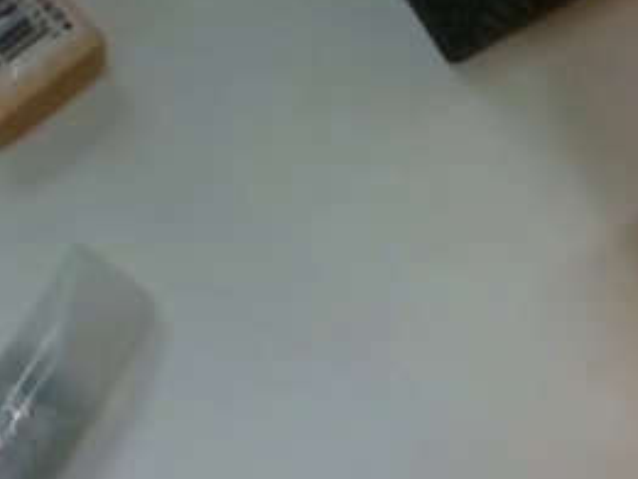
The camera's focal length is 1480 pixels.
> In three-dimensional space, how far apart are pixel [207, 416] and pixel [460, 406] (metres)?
Somewhere around 0.038 metres.
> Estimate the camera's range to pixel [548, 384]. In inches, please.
Around 8.8 inches.
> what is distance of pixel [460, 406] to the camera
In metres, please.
I'd say 0.221 metres.
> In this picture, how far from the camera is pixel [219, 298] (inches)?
About 8.7 inches.
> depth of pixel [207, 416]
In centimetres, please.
Close to 21.6 centimetres.
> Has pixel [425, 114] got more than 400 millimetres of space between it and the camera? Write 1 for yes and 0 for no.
0
